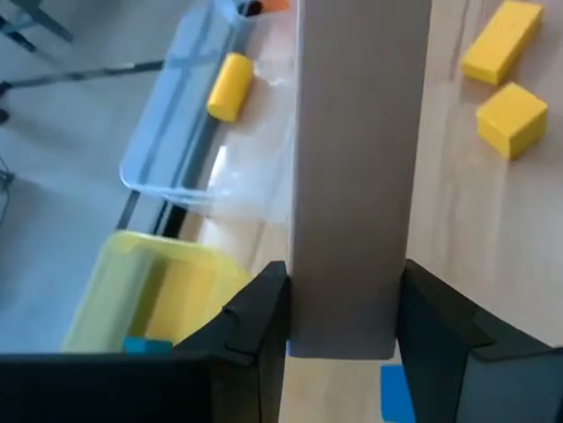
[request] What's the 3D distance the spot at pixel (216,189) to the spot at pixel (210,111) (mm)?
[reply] 82 mm.
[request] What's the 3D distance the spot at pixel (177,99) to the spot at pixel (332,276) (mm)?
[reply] 321 mm.
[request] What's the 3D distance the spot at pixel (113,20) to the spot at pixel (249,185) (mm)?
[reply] 3083 mm.
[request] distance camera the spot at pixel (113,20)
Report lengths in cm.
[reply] 284.8 cm.
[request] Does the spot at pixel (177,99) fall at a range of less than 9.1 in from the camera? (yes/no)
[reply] No.
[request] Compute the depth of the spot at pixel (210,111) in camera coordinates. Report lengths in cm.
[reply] 38.8 cm.
